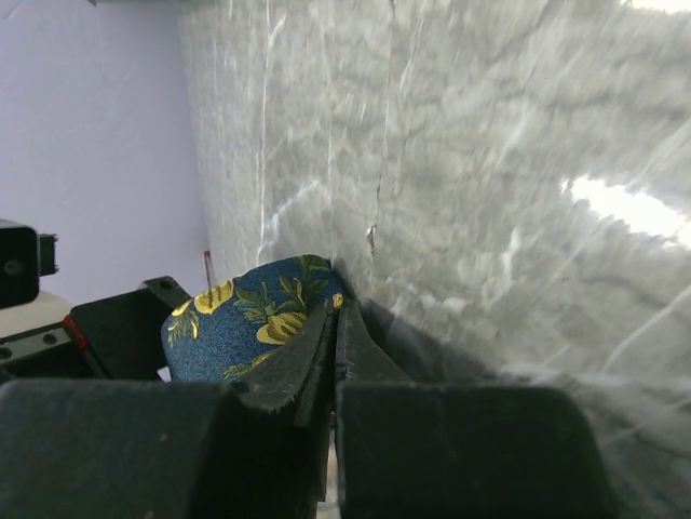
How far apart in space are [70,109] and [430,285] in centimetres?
60.3

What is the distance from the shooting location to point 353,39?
0.399ft

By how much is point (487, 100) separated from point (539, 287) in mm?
36

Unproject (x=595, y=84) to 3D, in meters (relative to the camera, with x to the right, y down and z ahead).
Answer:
(0.035, -0.025, 0.060)

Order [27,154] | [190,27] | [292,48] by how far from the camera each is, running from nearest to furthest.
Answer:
[292,48] → [190,27] → [27,154]

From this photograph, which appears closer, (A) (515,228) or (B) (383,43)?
(A) (515,228)

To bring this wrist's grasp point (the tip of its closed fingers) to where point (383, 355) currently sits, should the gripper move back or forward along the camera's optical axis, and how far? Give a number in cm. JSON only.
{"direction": "back", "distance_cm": 5.5}

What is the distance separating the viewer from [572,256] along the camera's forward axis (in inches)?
2.71

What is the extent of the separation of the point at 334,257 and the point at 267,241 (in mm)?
117

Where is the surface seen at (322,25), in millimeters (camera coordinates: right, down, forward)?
(-11, -77, 139)

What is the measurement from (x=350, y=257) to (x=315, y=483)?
88mm

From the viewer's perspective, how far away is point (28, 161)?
543mm

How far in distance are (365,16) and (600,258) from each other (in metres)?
0.089

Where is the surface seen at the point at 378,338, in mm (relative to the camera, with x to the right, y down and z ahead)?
(8, 28, 144)

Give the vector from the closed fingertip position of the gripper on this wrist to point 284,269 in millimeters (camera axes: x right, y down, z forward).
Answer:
(-21, -14, 9)

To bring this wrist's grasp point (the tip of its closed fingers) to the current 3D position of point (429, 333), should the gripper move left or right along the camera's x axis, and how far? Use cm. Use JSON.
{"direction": "right", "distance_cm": 2.5}

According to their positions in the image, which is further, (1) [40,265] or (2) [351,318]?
(1) [40,265]

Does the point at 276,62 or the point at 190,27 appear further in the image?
the point at 190,27

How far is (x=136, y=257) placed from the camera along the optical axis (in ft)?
2.181

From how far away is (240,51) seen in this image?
9.78 inches

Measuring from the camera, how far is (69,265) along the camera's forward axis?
62.6 centimetres

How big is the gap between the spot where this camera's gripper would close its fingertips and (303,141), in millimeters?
73

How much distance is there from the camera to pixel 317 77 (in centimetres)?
15.0

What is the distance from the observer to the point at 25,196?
1.835 ft

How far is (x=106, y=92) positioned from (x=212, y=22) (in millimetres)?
317

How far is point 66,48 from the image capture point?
1.651 feet

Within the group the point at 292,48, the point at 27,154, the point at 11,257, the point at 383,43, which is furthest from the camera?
the point at 27,154
